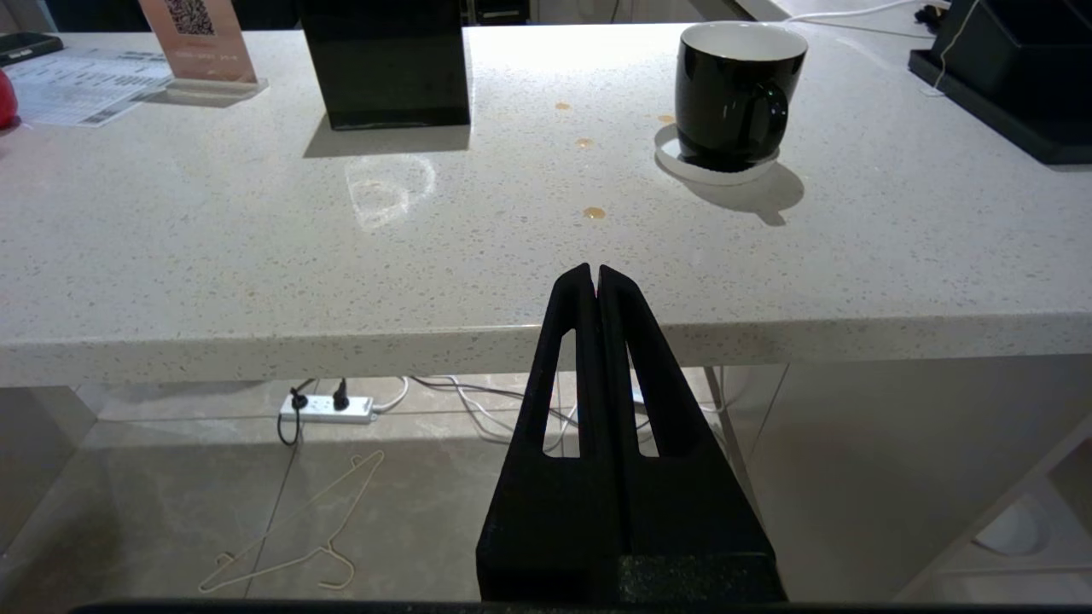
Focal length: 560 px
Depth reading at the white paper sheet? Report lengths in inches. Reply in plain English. It's about 24.2 inches away.
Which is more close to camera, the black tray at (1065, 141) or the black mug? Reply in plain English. Looks like the black mug.
